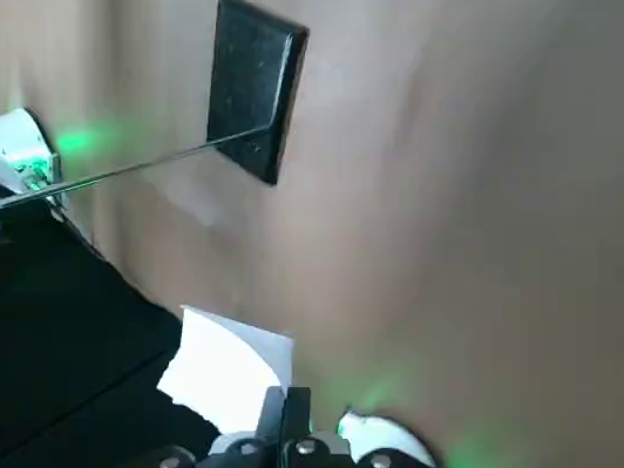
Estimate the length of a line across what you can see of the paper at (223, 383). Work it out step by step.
Physical size: about 3.9 cm
Edges: (211, 421), (244, 324)
Size in pixels = sqrt((244 - 211)^2 + (421 - 324)^2) = 102 px
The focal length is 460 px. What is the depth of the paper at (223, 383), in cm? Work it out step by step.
Depth = focal length * physical size / size in pixels = 460 * 3.9 / 102 = 17.6 cm
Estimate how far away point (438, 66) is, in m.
0.423
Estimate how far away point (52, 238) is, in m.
1.109
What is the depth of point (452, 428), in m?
0.597
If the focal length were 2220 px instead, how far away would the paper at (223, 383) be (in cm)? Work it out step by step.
Depth = focal length * physical size / size in pixels = 2220 * 3.9 / 102 = 84.9 cm
